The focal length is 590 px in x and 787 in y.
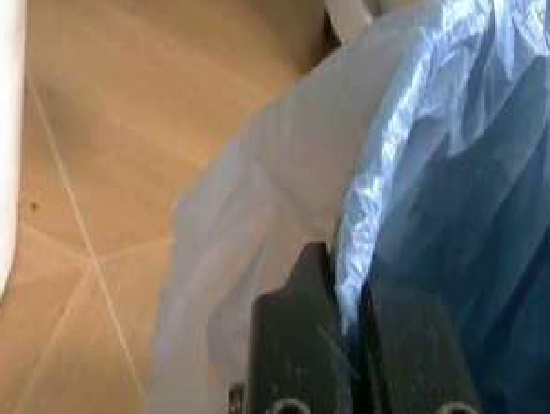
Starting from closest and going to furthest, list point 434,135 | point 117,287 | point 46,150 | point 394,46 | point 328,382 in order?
1. point 328,382
2. point 394,46
3. point 434,135
4. point 117,287
5. point 46,150

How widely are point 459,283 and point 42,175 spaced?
44.8 centimetres

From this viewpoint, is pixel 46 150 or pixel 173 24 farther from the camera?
pixel 173 24

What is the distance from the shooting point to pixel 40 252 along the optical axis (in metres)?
0.514

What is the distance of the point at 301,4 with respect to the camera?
89.1cm

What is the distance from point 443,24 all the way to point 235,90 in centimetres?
60.1

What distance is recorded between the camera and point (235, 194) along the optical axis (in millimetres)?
167

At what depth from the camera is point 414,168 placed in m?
0.170

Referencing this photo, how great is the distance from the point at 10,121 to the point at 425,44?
330 mm

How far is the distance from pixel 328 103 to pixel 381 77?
17 mm

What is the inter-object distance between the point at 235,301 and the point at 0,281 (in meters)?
0.371

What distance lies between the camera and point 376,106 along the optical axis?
0.139 meters

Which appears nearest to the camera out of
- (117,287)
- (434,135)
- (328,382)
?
(328,382)

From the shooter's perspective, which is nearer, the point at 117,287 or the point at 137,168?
the point at 117,287

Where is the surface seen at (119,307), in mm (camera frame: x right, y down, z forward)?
(-134, 66, 511)

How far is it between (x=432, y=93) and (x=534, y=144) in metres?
0.055

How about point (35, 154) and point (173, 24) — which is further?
point (173, 24)

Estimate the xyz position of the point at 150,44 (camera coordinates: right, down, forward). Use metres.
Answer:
(-0.147, -0.144, 0.719)

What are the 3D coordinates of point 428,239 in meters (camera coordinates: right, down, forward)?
(0.053, 0.008, 0.199)

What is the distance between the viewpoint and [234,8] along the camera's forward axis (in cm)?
82.4

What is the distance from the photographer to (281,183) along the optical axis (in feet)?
0.512

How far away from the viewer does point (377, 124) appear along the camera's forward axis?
0.123 m

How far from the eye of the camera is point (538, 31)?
0.163 metres
